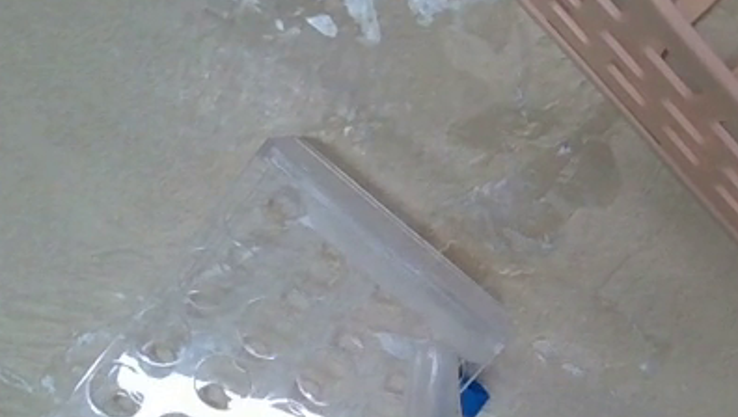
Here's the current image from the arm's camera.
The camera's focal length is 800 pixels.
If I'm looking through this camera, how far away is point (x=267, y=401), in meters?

Roughly 0.235 meters.

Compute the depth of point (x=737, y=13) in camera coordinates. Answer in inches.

Point (x=737, y=13) sits about 8.1 inches away.

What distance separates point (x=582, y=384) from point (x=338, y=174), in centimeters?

Around 9.2 centimeters, point to point.

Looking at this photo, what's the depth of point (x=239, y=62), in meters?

Maybe 0.227 meters.

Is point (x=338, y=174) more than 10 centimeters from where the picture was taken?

yep

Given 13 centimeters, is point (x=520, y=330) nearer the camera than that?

nope

